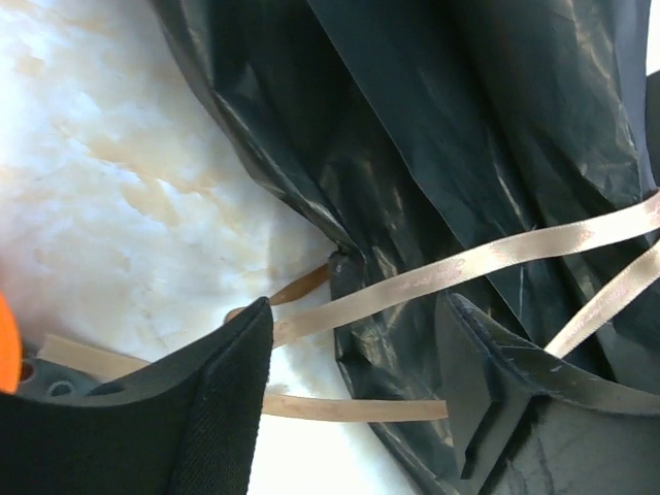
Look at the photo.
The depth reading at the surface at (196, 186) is 22.1 centimetres.
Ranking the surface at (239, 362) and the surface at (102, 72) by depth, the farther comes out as the surface at (102, 72).
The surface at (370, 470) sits 24.4 centimetres from the camera.
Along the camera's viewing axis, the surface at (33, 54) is 19.8 centimetres out.
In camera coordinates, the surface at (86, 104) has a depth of 20.5 centimetres.
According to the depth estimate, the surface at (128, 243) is 20.6 centimetres from the camera.
